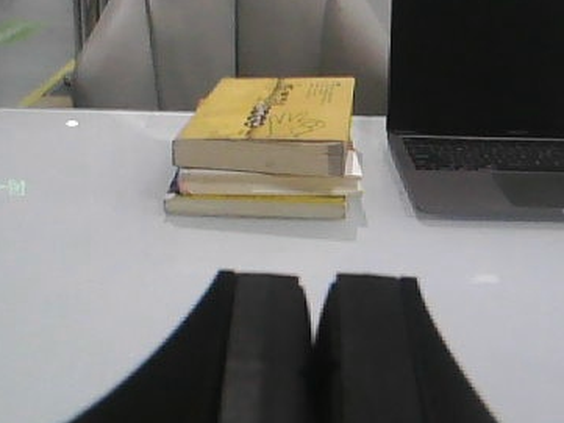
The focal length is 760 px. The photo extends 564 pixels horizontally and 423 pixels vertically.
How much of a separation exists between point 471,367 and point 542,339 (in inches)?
2.40

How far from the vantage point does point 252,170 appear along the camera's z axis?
2.110 ft

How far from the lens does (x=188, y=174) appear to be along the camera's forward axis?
0.648 metres

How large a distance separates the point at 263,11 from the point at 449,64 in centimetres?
45.0

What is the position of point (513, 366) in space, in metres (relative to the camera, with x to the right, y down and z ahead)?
(0.138, 0.092, 0.462)

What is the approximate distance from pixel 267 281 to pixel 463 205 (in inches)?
22.22

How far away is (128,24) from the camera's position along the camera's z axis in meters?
1.111

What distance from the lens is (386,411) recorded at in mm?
83

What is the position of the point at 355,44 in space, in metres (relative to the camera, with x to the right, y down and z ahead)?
(0.108, -0.247, 1.113)

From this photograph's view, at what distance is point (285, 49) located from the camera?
3.891 feet

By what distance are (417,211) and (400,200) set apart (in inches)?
1.32

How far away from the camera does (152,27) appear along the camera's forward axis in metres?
1.137

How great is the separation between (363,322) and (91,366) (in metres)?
0.386

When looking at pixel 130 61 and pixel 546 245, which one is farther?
pixel 130 61

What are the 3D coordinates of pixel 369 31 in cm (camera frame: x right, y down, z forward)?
(12.9, -26.5, 111.0)

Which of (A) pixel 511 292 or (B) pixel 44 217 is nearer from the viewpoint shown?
(A) pixel 511 292

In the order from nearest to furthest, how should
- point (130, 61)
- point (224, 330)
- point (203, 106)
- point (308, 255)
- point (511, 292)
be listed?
point (224, 330) → point (511, 292) → point (308, 255) → point (203, 106) → point (130, 61)

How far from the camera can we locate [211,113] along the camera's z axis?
70.7 cm

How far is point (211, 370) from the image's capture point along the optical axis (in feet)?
0.298

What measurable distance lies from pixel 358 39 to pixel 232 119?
0.482 meters

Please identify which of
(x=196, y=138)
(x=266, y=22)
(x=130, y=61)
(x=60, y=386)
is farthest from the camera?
(x=266, y=22)

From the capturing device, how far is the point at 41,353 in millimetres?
471
